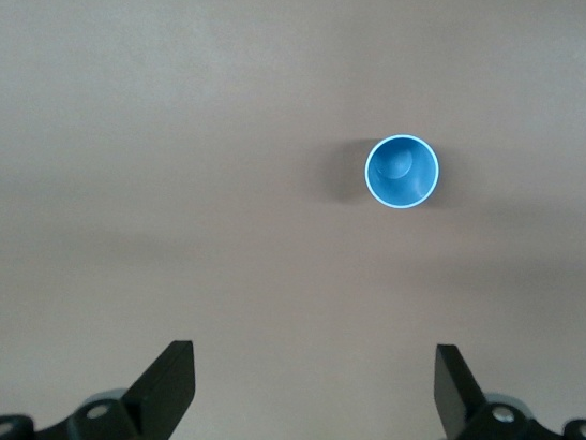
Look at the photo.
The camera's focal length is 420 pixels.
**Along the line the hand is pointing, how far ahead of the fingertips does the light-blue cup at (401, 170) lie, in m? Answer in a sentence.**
To be level with the light-blue cup at (401, 170), the gripper must still advance 0.386 m.

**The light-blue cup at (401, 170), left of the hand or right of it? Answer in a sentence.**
With respect to the fingers, the light-blue cup at (401, 170) is located on the right.

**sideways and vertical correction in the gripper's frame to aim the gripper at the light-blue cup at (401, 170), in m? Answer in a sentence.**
The in-plane displacement from the gripper axis to the light-blue cup at (401, 170) amounts to 0.087 m right and 0.056 m up.

